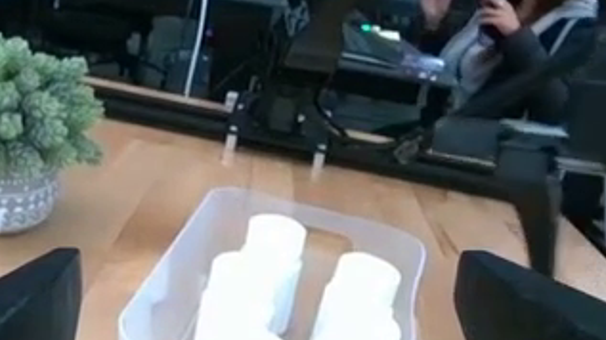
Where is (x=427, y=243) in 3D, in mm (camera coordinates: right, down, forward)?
(114, 70, 617)

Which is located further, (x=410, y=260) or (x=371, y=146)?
(x=371, y=146)

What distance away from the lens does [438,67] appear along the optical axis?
1.235 metres

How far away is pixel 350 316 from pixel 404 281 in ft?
0.294

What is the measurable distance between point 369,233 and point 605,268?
36.3cm

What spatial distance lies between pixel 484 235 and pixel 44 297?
631 millimetres

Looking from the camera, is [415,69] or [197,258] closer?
[197,258]

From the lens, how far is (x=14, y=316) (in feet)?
0.249

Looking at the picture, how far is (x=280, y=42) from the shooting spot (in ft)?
2.339

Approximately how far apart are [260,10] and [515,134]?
80.2 cm

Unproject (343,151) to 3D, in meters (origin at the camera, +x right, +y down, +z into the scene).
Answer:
(0.045, -0.022, 0.781)

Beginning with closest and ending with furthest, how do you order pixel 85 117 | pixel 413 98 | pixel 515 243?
1. pixel 85 117
2. pixel 515 243
3. pixel 413 98

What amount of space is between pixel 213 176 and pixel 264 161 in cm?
9.8

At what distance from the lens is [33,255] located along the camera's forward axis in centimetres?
42.3

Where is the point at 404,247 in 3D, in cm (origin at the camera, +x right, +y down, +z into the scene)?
(6.0, 4.8, 40.2)

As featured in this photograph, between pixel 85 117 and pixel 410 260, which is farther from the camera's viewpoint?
pixel 85 117

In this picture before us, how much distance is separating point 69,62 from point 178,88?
0.625 meters

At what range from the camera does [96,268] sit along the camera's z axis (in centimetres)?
42.9

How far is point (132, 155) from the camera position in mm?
653

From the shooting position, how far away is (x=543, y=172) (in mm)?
328

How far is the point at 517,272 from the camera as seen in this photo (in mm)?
99

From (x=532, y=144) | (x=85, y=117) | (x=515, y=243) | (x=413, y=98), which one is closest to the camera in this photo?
(x=532, y=144)

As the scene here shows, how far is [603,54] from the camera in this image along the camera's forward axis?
0.307 meters
